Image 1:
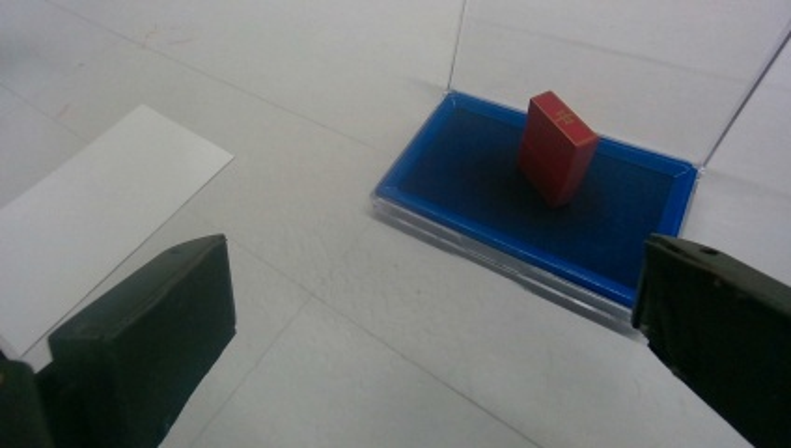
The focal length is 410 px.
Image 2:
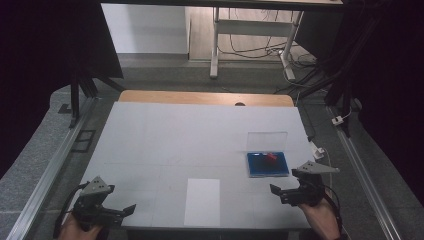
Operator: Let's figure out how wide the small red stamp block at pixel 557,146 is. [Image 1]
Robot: around 3.4 centimetres
